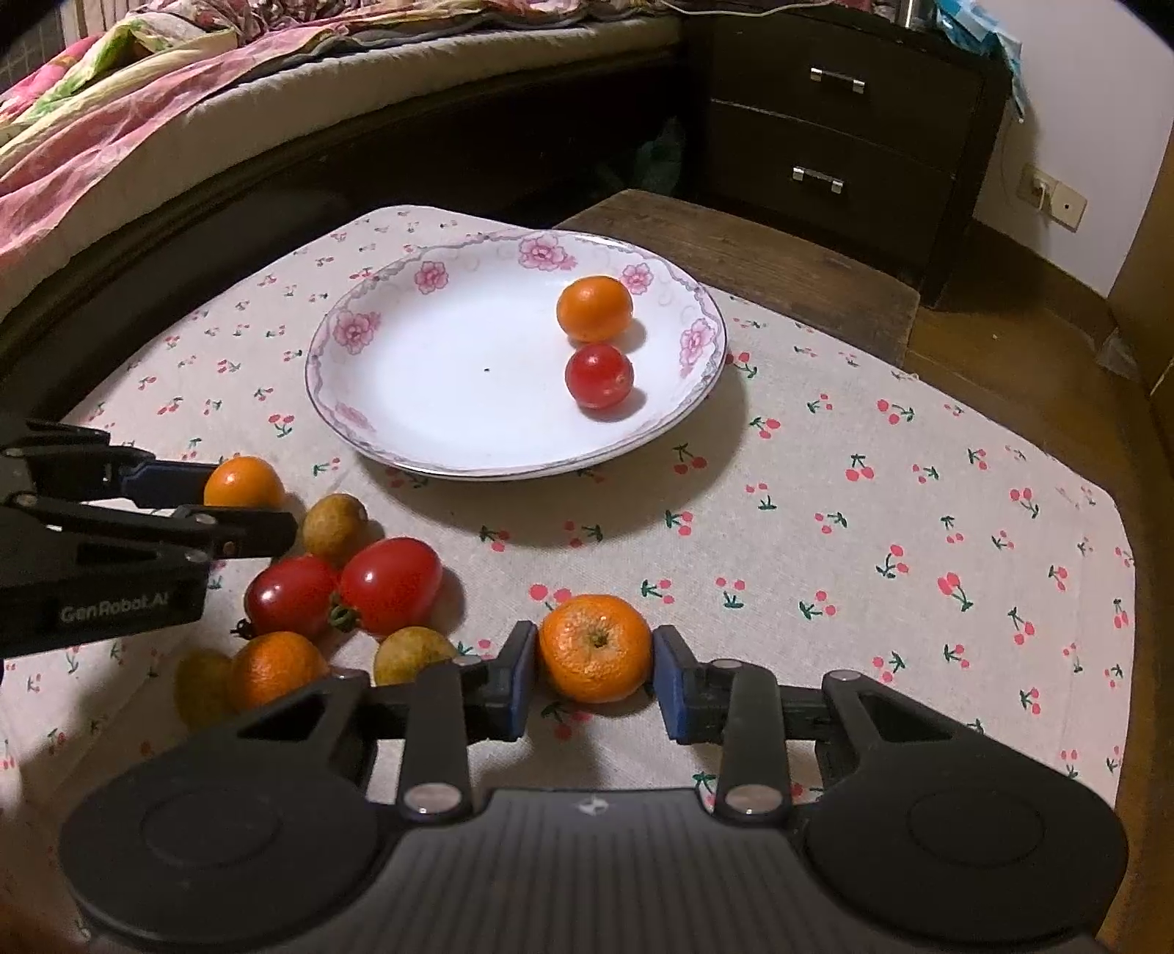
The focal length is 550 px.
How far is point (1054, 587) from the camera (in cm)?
17.6
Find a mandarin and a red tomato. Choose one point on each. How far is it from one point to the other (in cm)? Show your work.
Mandarin: pixel (593, 643), depth ≈ 13.6 cm
Red tomato: pixel (596, 372), depth ≈ 21.1 cm
Gap in the image plane ≈ 8.8 cm
Depth gap = 21.1 - 13.6 = 7.5 cm
Distance = √(gap in the image plane² + depth gap²) = √(8.8² + 7.5²) = 11.6 cm
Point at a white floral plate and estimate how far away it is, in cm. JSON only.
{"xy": [438, 362], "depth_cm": 24.8}
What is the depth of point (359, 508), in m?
0.184
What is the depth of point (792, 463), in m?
0.221
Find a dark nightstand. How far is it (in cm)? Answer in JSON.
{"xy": [850, 130], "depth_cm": 67.0}
